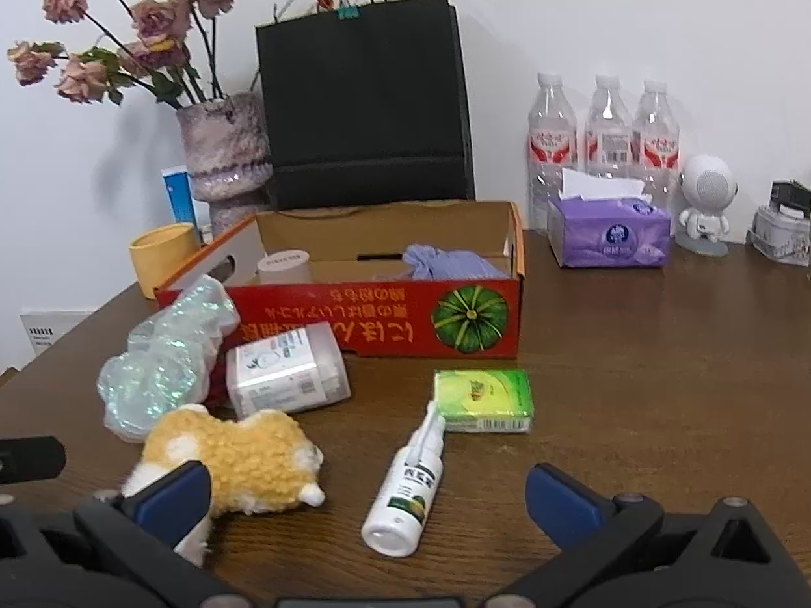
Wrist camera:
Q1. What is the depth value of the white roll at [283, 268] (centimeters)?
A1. 47.0

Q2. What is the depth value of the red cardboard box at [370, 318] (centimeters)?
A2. 38.2

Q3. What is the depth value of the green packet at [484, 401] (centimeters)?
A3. 30.3

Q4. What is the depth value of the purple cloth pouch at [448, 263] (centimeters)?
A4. 46.0

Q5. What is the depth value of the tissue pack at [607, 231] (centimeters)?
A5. 48.0

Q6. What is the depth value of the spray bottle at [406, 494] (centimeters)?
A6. 23.7

